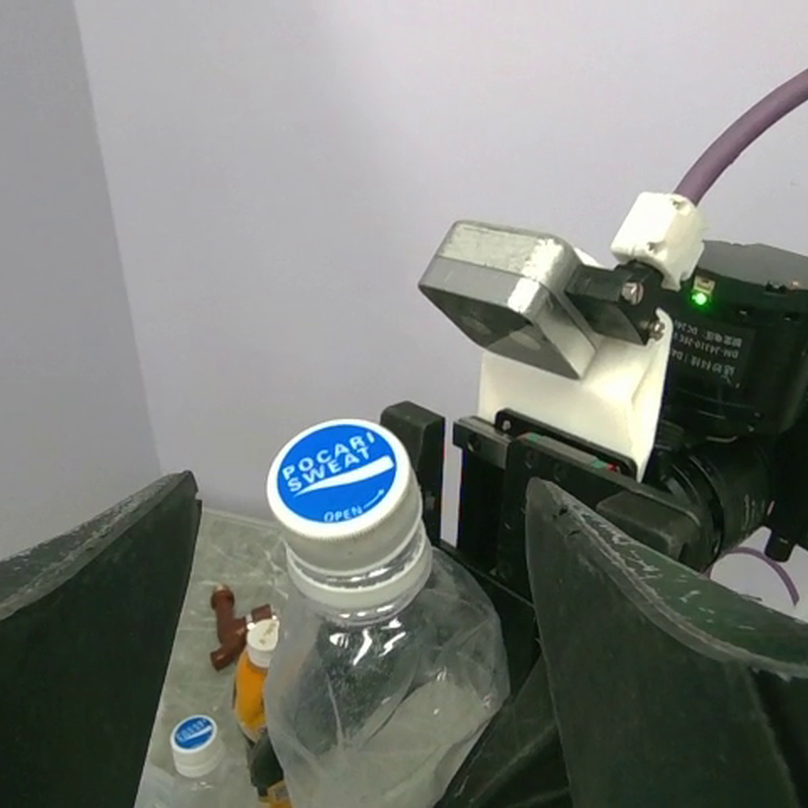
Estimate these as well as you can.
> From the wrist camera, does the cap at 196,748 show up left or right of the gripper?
left
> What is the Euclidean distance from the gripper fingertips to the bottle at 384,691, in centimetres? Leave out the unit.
4.6
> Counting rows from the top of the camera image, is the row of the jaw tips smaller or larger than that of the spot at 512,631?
smaller
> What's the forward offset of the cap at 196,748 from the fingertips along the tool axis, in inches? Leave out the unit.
1.5
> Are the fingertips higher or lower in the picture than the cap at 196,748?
higher
